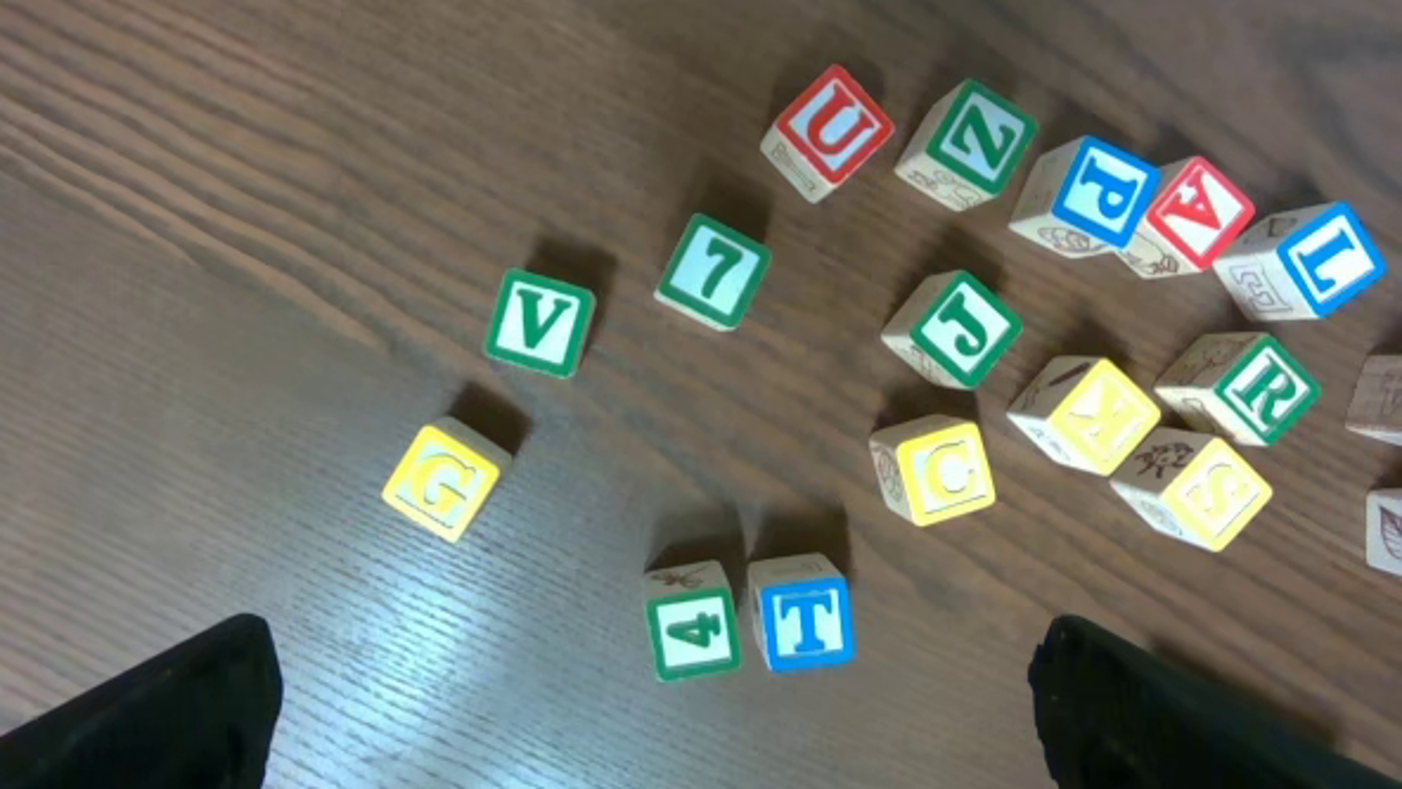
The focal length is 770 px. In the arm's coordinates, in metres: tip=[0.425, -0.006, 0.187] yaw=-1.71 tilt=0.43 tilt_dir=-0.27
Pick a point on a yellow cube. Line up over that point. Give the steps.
Yellow cube: at (451, 467)
Where the gripper would land: (617, 462)
Gap right in the picture ≈ -0.056 m
Gap up in the picture ≈ 0.001 m
Picture right, in the arm's axes = (cos(yaw), sin(yaw)) = (cos(-1.71), sin(-1.71)) = (-0.139, -0.990)
Picture up, in the arm's axes = (-sin(yaw), cos(yaw)) = (0.990, -0.139)
Move = gap right * picture right + gap up * picture up = -0.056 * (-0.139, -0.990) + 0.001 * (0.990, -0.139) = (0.009, 0.055) m
New position = tip + move = (0.425, -0.006) + (0.009, 0.055) = (0.434, 0.049) m
Length of the move = sqrt(0.009^2 + 0.055^2) = 0.056 m
Lined up before the move (within 0.02 m)? 0.056 >= 0.02, so no
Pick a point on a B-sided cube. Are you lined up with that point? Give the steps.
B-sided cube: at (953, 330)
Where the gripper would land: (617, 462)
Gap right in the picture ≈ 0.112 m
Gap up in the picture ≈ 0.049 m
Picture right, in the arm's axes = (cos(yaw), sin(yaw)) = (cos(-1.71), sin(-1.71)) = (-0.139, -0.990)
Picture up, in the arm's axes = (-sin(yaw), cos(yaw)) = (0.990, -0.139)
Move = gap right * picture right + gap up * picture up = 0.112 * (-0.139, -0.990) + 0.049 * (0.990, -0.139) = (0.033, -0.118) m
New position = tip + move = (0.425, -0.006) + (0.033, -0.118) = (0.458, -0.124) m
Length of the move = sqrt(0.033^2 + (-0.118)^2) = 0.123 m
Lined up (within 0.02 m)? 0.123 >= 0.02, so no
